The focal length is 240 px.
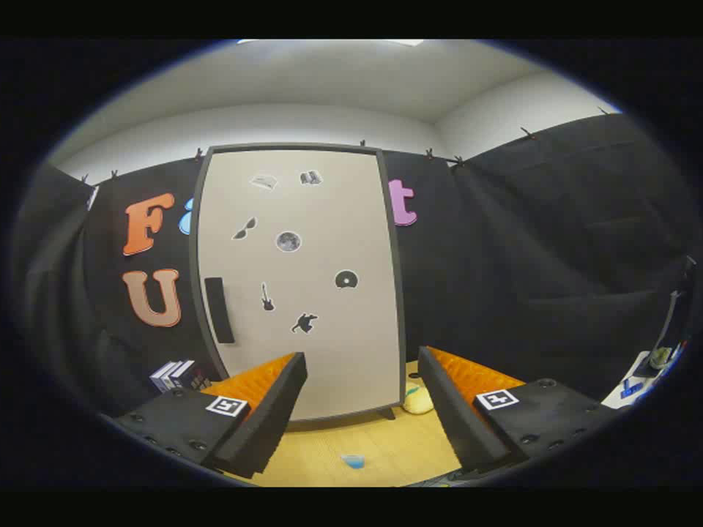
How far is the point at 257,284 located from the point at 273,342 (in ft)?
0.39

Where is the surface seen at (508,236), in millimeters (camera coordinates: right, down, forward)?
(802, -167, 1036)

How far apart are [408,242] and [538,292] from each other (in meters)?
0.72

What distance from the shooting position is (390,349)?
45.4cm

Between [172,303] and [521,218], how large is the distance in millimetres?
1669

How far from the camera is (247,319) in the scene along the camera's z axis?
14.66 inches

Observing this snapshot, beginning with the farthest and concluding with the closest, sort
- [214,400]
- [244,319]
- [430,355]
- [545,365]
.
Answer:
[545,365], [244,319], [430,355], [214,400]

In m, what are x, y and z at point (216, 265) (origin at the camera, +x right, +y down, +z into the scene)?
(-0.231, 0.001, 0.364)

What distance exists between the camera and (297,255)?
40.9 centimetres

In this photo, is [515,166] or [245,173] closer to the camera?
[245,173]

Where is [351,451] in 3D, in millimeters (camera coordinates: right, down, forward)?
(-5, 497, 384)

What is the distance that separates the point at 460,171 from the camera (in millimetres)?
1261

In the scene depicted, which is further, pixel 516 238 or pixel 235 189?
pixel 516 238

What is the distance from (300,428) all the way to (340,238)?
0.57m

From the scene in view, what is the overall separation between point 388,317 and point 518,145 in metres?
1.27

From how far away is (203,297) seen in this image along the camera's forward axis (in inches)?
13.93

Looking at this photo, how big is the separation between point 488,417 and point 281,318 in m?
0.38

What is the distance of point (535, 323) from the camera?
0.88m

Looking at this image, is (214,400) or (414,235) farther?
(414,235)

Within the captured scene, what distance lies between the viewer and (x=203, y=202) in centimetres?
36.5

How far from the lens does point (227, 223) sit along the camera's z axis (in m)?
0.38

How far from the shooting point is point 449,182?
4.091ft

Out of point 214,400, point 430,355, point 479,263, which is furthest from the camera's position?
point 479,263
